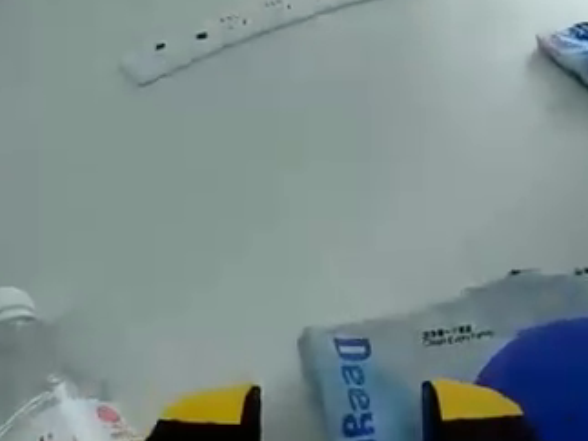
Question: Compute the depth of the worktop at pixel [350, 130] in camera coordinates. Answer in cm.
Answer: 21.3

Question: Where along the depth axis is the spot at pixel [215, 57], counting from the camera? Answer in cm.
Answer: 25.5

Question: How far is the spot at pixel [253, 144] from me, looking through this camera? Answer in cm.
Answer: 21.0

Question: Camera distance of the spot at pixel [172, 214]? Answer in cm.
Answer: 18.9

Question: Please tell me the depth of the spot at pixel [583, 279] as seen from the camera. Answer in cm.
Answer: 14.0

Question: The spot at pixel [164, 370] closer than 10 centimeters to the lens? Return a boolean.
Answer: false

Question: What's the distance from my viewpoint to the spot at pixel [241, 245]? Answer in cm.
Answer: 17.9

